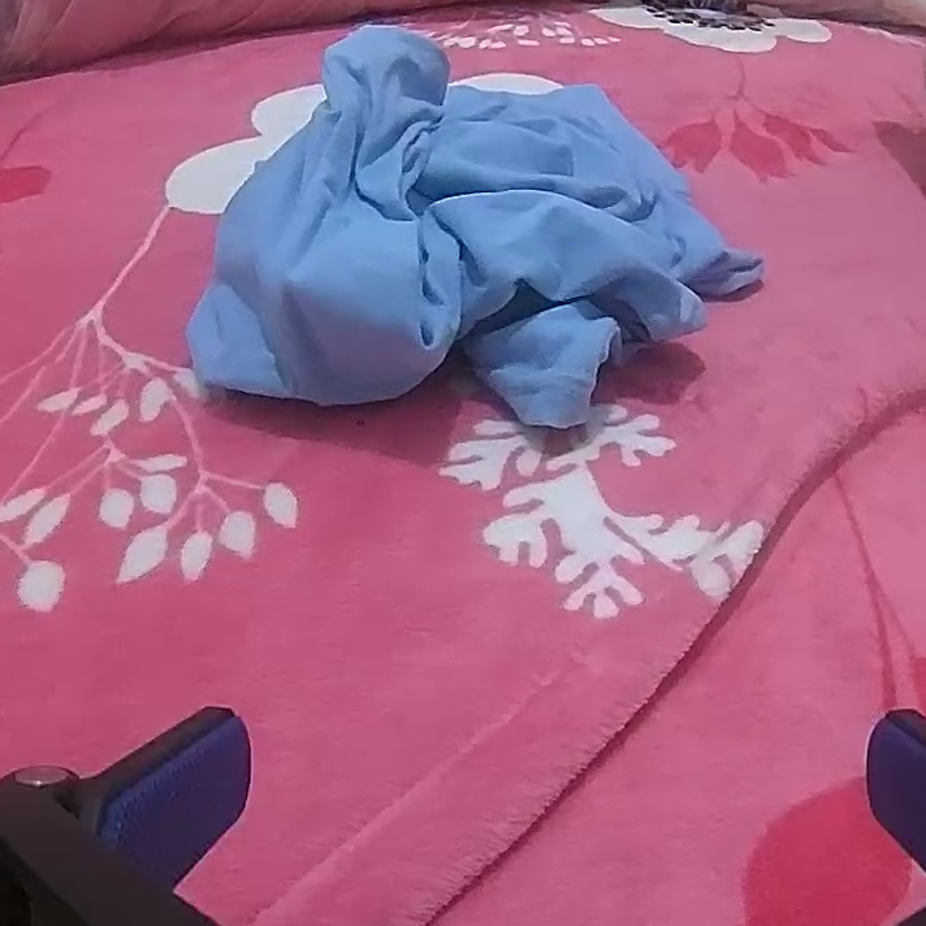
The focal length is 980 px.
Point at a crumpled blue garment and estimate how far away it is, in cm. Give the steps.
Position in the image: (453, 241)
Opposite edges: (239, 187), (696, 331)
Apparent size = √((696 − 239)² + (331 − 187)²) = 479 px
Physical size ≈ 17.0 cm
Depth = focal length × physical size ÷ apparent size = 980 × 17.0 ÷ 479 = 34.8 cm
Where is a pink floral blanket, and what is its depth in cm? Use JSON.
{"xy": [406, 597], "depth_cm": 26.6}
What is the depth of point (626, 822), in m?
0.22
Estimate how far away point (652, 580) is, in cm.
27.7
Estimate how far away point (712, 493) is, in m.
0.31
